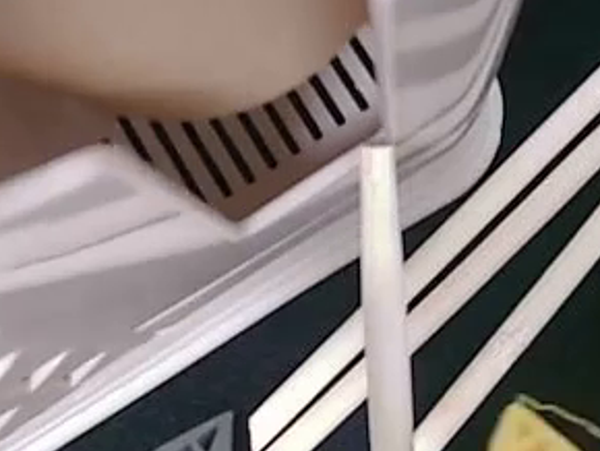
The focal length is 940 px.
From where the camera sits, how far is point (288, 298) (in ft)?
0.556

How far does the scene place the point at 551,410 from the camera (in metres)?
0.166

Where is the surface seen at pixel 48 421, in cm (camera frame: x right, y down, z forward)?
(-4.6, 3.6, 17.0)

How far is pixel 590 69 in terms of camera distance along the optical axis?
0.171 meters

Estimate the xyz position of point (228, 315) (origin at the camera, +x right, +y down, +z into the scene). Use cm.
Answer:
(-1.3, 1.6, 16.7)

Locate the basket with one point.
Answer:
(63, 267)

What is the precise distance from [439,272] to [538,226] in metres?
0.019

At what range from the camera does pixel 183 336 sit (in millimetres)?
166

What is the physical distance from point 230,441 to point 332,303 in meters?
0.059

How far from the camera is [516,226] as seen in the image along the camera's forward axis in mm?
169

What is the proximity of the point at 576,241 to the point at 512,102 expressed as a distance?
1.08 inches

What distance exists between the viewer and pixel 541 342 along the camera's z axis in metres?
0.167

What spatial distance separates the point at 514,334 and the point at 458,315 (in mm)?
10

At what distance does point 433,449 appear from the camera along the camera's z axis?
16.7 centimetres

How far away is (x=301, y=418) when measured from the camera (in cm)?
16.9
